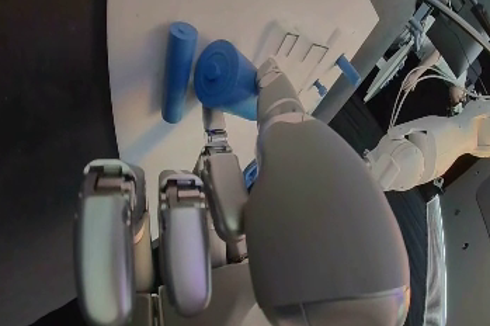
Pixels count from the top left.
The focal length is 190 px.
Need depth of the small cylinder at (179,73) from the camera. Use mm.
Answer: Somewhere near 90 millimeters.
What would the small cylinder at (179,73) measure tip to tip (mm)?
Answer: Approximately 49 millimeters.
